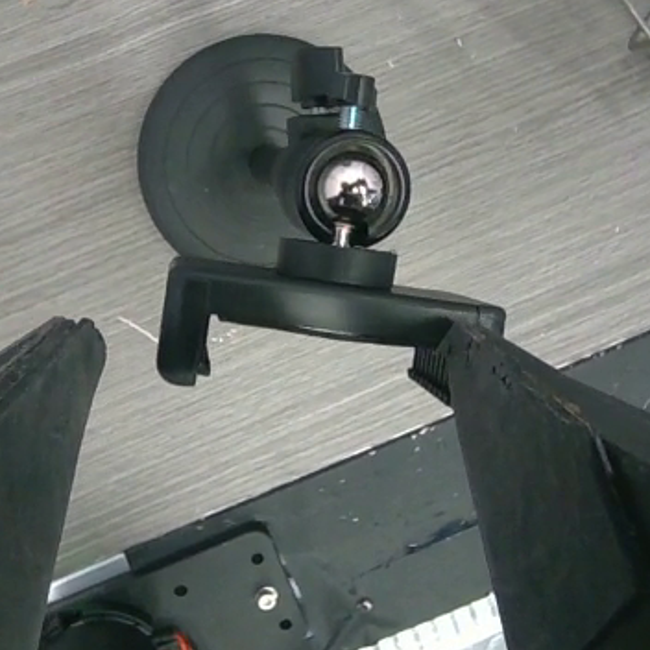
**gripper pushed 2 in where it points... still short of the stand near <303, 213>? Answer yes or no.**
No.

